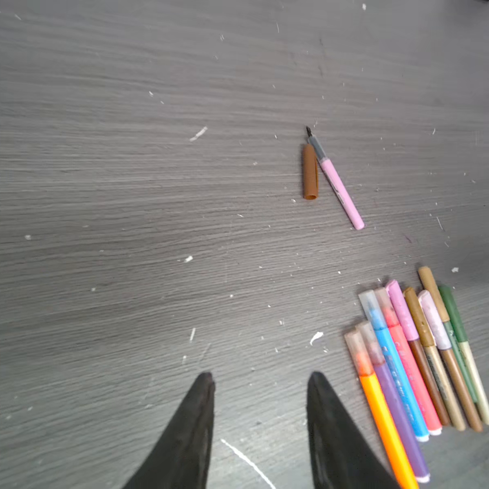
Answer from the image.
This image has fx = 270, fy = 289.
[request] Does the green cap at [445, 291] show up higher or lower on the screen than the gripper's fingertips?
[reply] The green cap at [445, 291] is higher in the photo.
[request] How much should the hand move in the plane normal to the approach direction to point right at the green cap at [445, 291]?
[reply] The alignment correction needed for the green cap at [445, 291] in the gripper's own frame is 21.6 centimetres to the right and 10.7 centimetres down.
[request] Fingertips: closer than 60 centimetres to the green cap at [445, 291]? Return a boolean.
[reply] True
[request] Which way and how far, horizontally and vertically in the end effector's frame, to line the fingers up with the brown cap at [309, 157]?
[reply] Move 5.9 centimetres to the right and 2.4 centimetres up.
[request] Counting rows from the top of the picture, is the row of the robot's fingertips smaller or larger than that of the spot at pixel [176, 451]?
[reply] The row number is smaller for the robot's fingertips.
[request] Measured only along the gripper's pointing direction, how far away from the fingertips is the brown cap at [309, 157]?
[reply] Around 23.9 centimetres forward.
